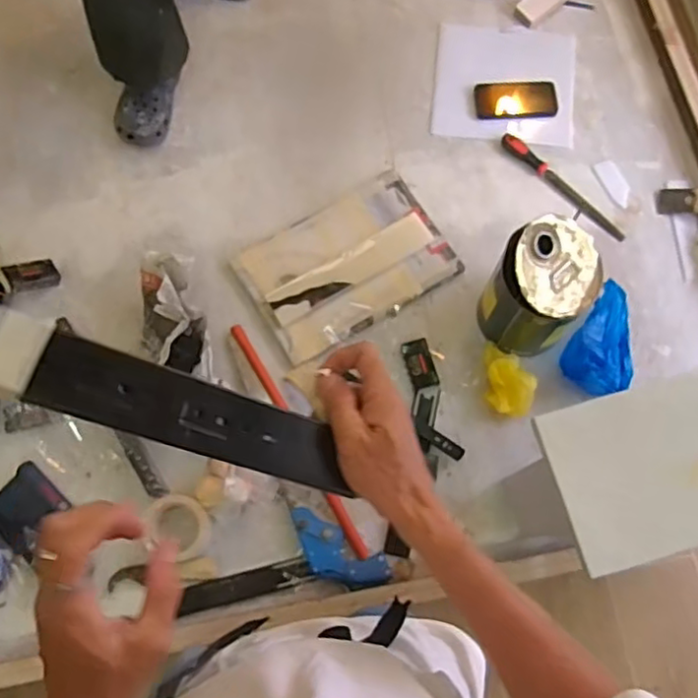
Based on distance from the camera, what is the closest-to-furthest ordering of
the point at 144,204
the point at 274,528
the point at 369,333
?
the point at 274,528
the point at 369,333
the point at 144,204

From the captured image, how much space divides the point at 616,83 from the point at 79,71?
1159 millimetres

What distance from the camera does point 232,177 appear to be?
4.251 ft

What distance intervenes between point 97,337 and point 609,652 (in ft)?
4.020

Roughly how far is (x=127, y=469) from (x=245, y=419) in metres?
0.713

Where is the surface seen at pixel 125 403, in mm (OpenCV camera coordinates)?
(-138, 34, 400)

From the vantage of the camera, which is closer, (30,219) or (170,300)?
(170,300)

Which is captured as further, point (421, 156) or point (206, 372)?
point (421, 156)

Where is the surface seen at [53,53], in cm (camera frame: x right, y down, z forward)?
(-61.8, -61.6, 140.4)

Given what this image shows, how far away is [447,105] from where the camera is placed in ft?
4.397

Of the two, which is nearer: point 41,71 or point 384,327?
point 384,327

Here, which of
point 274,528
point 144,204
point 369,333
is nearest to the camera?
point 274,528

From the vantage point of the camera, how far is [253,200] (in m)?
1.274

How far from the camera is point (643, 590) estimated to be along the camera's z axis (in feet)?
4.405

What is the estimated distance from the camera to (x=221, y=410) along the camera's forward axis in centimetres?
42.8

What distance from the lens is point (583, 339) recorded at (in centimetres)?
109.2

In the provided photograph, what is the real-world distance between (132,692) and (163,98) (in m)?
1.187

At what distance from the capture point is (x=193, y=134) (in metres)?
1.332

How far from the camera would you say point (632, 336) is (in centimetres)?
117.1

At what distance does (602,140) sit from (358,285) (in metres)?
0.592

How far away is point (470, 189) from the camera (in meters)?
1.265

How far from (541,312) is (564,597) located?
0.717 meters

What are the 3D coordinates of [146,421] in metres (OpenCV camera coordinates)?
(-0.127, 0.046, 0.405)
